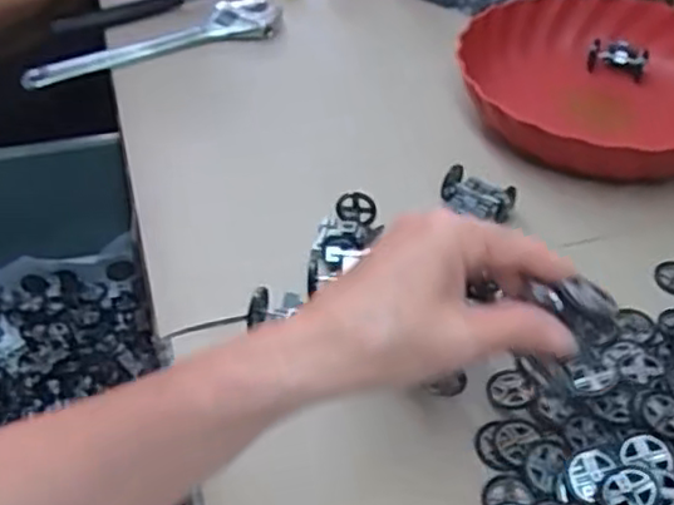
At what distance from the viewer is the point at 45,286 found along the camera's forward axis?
783 millimetres

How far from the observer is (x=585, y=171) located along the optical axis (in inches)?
22.04

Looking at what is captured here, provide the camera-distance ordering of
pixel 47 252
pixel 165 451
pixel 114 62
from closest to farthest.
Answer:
pixel 165 451, pixel 114 62, pixel 47 252

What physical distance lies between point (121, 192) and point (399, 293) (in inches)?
19.55

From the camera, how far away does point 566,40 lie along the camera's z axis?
0.697m

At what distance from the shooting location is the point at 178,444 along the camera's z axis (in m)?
0.312

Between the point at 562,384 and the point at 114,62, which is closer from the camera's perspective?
the point at 562,384

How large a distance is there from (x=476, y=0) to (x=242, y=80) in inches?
9.67

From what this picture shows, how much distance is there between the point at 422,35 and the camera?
72.4 centimetres

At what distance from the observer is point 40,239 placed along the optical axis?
29.76 inches

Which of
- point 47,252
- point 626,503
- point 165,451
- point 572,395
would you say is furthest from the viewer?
point 47,252

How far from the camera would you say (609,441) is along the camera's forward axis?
0.388 metres

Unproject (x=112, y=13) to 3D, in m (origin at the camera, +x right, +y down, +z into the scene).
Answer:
(-0.216, -0.231, 0.750)

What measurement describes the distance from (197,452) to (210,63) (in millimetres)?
475

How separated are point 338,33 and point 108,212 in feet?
0.906

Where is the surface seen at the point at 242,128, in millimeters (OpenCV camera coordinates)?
(-92, -122, 763)

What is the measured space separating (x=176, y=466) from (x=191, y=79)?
0.475m

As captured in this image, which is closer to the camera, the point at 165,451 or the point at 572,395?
the point at 165,451

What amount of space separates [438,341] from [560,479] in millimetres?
122

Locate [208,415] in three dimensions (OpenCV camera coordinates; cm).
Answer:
(-5.0, 6.4, 30.6)

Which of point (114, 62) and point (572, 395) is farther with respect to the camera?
point (114, 62)

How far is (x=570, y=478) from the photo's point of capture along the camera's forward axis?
14.56 inches

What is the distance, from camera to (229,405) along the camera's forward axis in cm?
30.5
